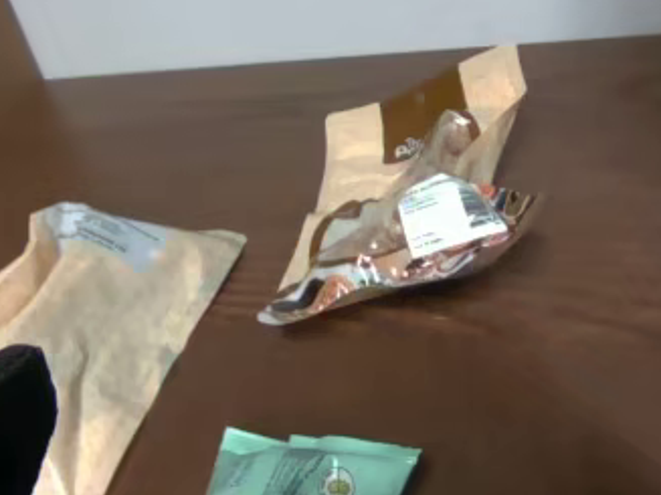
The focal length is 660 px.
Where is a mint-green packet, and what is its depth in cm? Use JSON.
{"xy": [308, 475], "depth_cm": 23.2}
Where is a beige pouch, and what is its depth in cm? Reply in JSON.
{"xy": [102, 295], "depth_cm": 34.8}
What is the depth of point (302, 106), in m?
0.576
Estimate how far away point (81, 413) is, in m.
0.309
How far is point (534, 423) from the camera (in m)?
0.278
